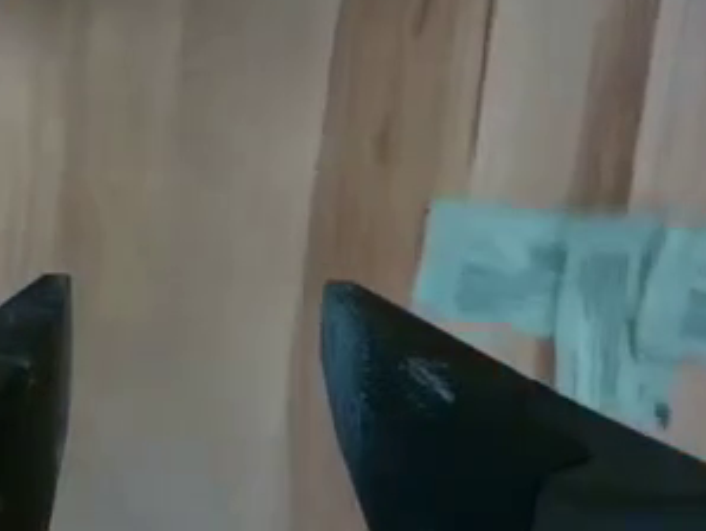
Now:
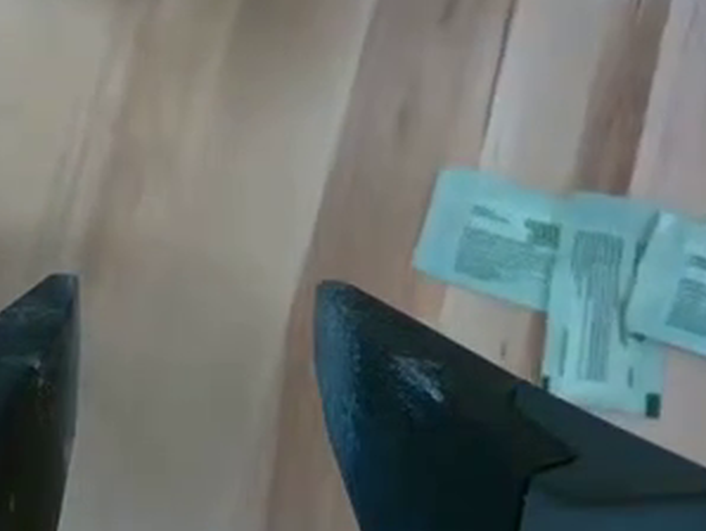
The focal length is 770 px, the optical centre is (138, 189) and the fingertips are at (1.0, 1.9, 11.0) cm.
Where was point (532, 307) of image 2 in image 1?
[539, 333]
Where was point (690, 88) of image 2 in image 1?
[690, 70]
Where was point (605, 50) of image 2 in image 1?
[598, 37]
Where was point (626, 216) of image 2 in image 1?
[630, 230]
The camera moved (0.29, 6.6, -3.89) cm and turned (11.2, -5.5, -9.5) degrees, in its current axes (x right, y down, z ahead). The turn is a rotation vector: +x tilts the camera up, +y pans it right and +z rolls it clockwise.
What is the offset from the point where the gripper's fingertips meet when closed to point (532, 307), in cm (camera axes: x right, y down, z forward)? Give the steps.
In image 1: (539, 333)
Lens distortion: small
Corrected for the turn = (539, 333) rotated by (-11.2, 5.5, 9.5) degrees = (624, 592)
Shift in y = 592 − 307 = 285 px
Pixels from centre = 592 − 189 = 403 px
Depth = (focal length × move down − pixels from centre × move ahead) / shift = (770 × 6.6 − 403 × (-3.89)) / 285 = (5082 − (-1567.67)) / 285 = 6649.67 / 285 = 23.3 cm
Right of the camera = (x − centre x) × depth / focal length = (532 − 138) × 23.3 / 770 = 11.9 cm
Down from the camera = (y − centre y) × depth / focal length = (307 − 189) × 23.3 / 770 = 3.6 cm
From the fingertips = (right, down, depth) − fingertips = (11.9, 3.6, 23.3) − (1.0, 1.9, 11.0) = (10.9, 1.7, 12.3) cm
Between the fingers? no
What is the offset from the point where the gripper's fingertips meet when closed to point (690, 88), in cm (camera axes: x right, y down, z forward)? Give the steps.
In image 1: (690, 70)
Lens distortion: small
Corrected for the turn = (690, 70) rotated by (-11.2, 5.5, 9.5) degrees = (811, 324)
Shift in y = 324 − 88 = 236 px
Pixels from centre = 324 − 189 = 135 px
Depth = (focal length × move down − pixels from centre × move ahead) / shift = (770 × 6.6 − 135 × (-3.89)) / 236 = (5082 − (-525.15)) / 236 = 5607.15 / 236 = 23.8 cm
Right of the camera ≈ 17.3 cm
Down from the camera ≈ -3.1 cm
From the fingertips = (right, down, depth) − fingertips = (17.3, -3.1, 23.8) − (1.0, 1.9, 11.0) = (16.3, -5.0, 12.8) cm
Between the fingers? no
